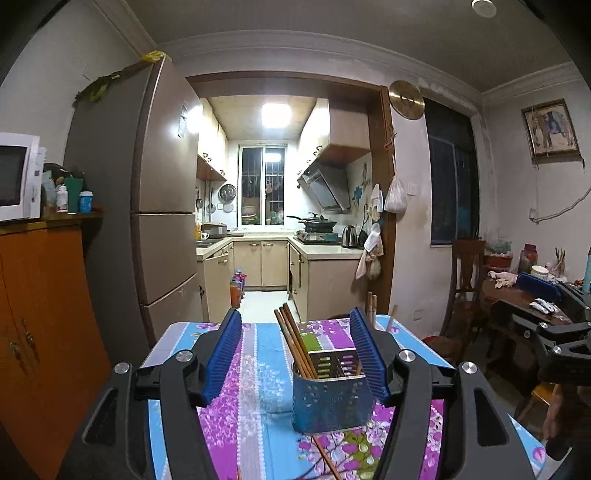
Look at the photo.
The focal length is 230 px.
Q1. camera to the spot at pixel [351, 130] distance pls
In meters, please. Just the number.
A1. 1.632

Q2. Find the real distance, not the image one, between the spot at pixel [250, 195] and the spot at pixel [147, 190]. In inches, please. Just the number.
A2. 116.4

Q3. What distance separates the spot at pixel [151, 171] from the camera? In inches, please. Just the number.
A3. 28.3

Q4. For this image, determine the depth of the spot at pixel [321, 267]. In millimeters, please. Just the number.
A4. 1740

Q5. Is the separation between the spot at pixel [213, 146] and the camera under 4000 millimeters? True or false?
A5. True

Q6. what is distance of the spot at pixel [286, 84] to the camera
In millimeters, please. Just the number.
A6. 1335

